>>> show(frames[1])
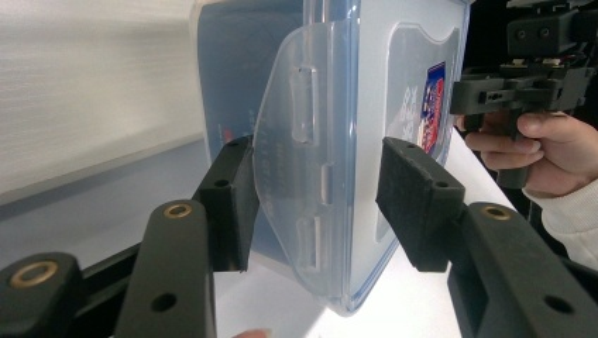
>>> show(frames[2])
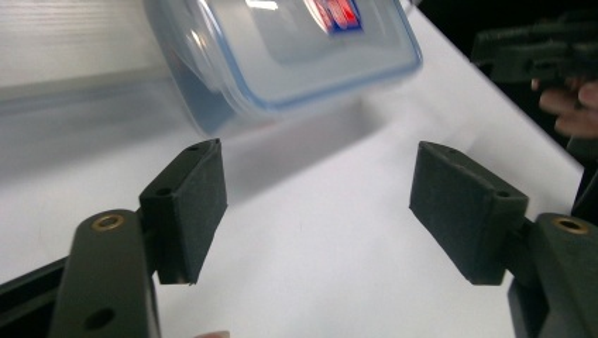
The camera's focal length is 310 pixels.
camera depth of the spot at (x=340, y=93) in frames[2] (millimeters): 183
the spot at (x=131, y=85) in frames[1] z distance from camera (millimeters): 152
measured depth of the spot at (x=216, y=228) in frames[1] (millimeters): 81
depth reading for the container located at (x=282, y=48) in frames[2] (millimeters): 161
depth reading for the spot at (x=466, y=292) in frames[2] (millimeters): 233
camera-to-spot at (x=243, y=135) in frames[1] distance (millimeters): 116
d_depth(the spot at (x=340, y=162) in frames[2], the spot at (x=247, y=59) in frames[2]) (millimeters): 101
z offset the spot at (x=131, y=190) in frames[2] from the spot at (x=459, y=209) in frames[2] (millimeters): 72
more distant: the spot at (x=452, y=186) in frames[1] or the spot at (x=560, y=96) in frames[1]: spot at (x=560, y=96) in frames[1]
